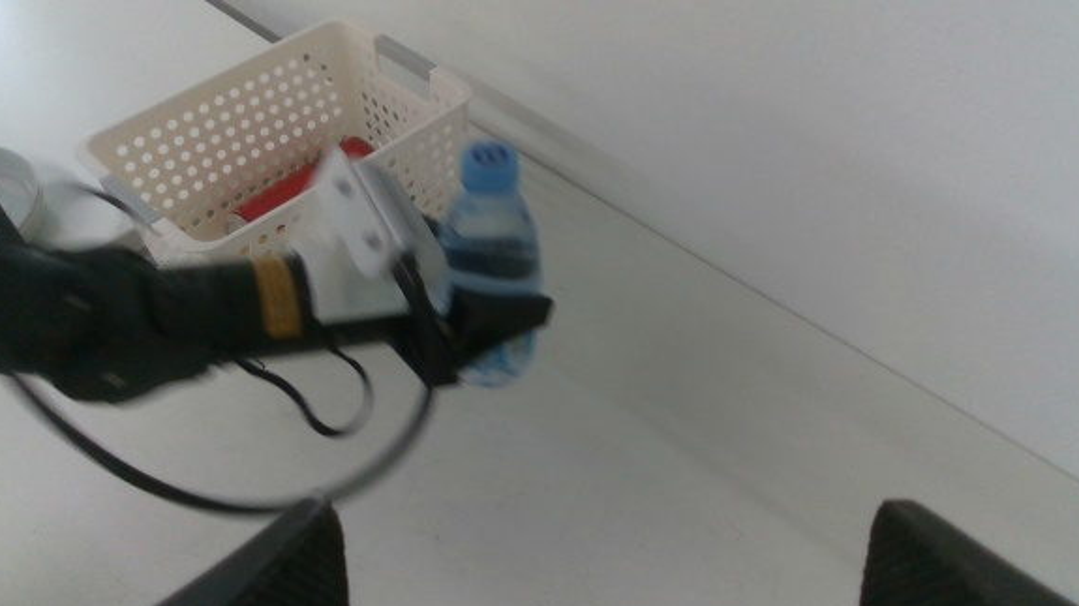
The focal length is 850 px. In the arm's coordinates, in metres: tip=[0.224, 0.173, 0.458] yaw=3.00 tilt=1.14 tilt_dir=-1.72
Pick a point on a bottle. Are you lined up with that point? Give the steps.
Bottle: at (494, 263)
Where the gripper would land if it went straight down: below the picture
Gap right in the picture ≈ -0.038 m
Gap up in the picture ≈ 0.288 m
Picture right, in the arm's axes = (cos(yaw), sin(yaw)) = (cos(3.00), sin(3.00)) = (-0.990, 0.141)
Picture up, in the arm's axes = (-sin(yaw), cos(yaw)) = (-0.141, -0.990)
Move = gap right * picture right + gap up * picture up = -0.038 * (-0.990, 0.141) + 0.288 * (-0.141, -0.990) = (-0.003, -0.290) m
Goal = tip + move = (0.224, 0.173) + (-0.003, -0.290) = (0.221, -0.117) m
Length of the move = sqrt((-0.003)^2 + (-0.290)^2) = 0.290 m
Lined up (within 0.02 m)? 0.290 >= 0.02, so no
